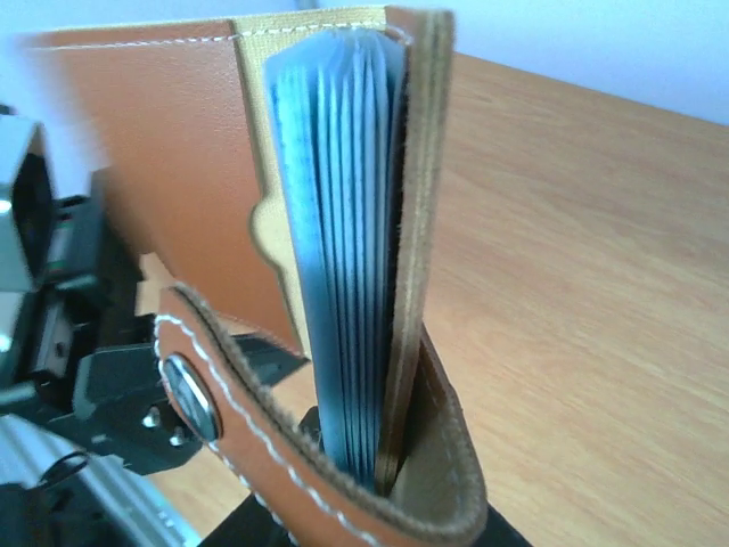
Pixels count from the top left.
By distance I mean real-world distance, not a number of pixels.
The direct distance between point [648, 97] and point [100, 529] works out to 79.2 centimeters.
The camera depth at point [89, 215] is 18.8 centimeters.
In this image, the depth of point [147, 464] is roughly 17.3 centimeters.
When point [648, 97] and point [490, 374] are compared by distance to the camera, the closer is point [490, 374].
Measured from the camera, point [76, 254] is 17.5 centimeters away.
